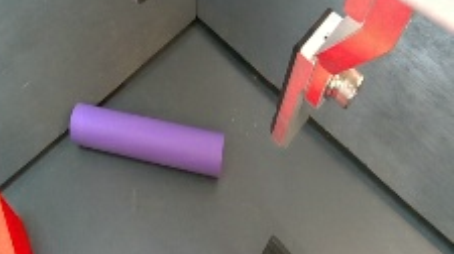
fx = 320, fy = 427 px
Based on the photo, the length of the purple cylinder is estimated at 14.5 centimetres.
